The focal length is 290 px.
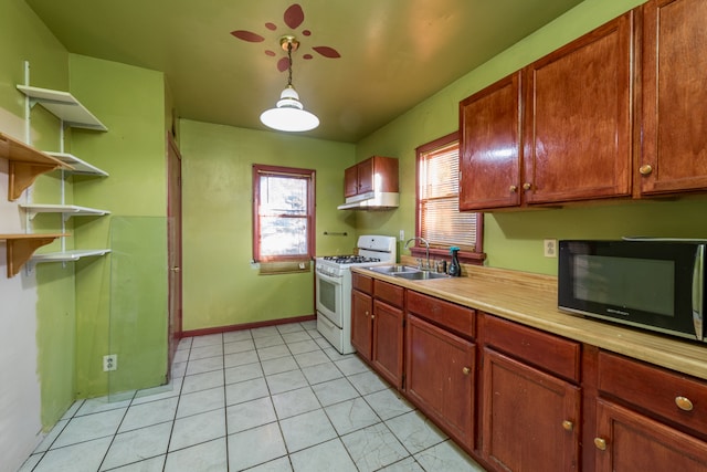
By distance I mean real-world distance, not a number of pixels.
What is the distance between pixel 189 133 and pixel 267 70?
1630mm

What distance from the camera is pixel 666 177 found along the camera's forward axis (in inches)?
42.6

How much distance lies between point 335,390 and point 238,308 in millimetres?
1896

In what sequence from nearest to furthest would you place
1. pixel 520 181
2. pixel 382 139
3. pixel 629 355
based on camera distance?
pixel 629 355 → pixel 520 181 → pixel 382 139

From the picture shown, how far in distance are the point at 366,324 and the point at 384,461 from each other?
3.69 ft

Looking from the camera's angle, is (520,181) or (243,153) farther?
(243,153)

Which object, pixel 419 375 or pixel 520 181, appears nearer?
pixel 520 181

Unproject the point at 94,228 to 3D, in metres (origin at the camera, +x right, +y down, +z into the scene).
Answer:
(-1.97, -0.06, 2.18)

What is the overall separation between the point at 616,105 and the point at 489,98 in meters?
0.70

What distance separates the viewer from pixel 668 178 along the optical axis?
1.08 metres

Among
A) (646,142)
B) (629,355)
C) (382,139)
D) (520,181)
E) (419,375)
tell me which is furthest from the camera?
(382,139)

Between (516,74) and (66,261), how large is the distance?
10.5ft

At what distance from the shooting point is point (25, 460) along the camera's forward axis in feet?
5.18

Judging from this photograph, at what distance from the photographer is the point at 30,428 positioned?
1624 millimetres

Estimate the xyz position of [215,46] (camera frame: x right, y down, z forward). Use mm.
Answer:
(-981, -1347, 2047)

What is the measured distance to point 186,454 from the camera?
65.1 inches

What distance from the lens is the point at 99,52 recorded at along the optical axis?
6.90 ft

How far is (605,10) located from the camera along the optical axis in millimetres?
1551

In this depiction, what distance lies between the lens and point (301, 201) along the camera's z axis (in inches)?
158

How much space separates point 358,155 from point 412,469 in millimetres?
3644

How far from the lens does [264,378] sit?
2.50 metres

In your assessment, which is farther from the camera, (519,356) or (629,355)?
(519,356)

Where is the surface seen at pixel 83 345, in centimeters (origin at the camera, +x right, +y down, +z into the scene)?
(-204, 83, 217)
